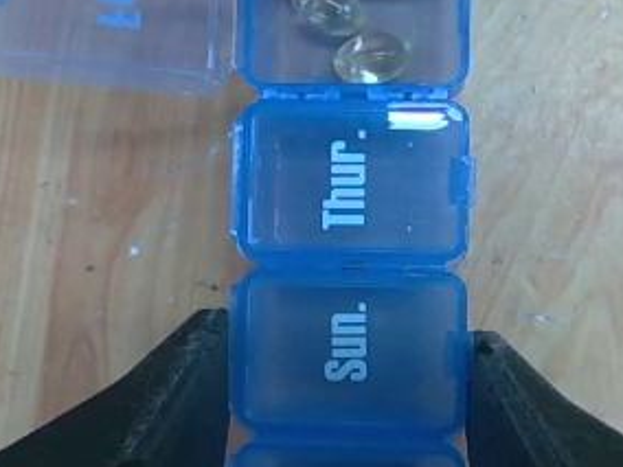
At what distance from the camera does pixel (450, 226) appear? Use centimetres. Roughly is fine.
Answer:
Pixel (450, 226) sits about 14 cm away.
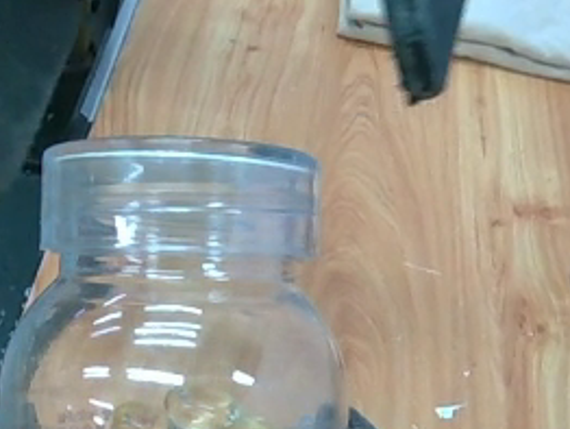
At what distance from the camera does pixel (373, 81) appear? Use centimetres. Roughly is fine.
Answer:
Pixel (373, 81) sits about 61 cm away.
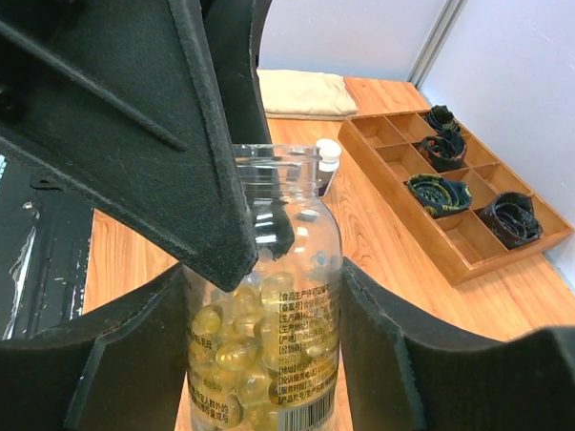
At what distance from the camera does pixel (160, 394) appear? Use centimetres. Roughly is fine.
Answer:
Pixel (160, 394) sits about 10 cm away.
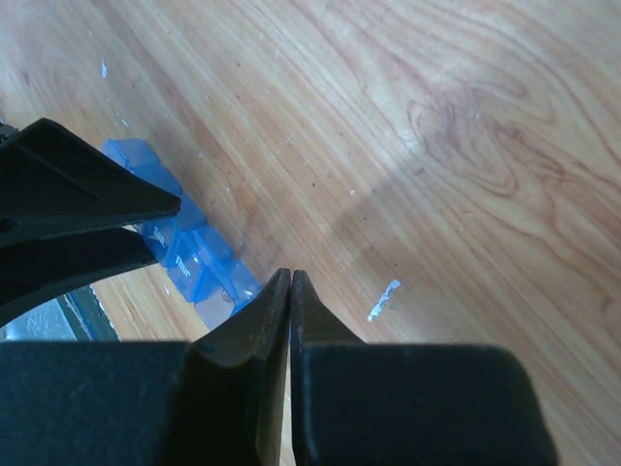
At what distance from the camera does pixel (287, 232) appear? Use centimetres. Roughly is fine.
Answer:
Pixel (287, 232) sits about 19 cm away.
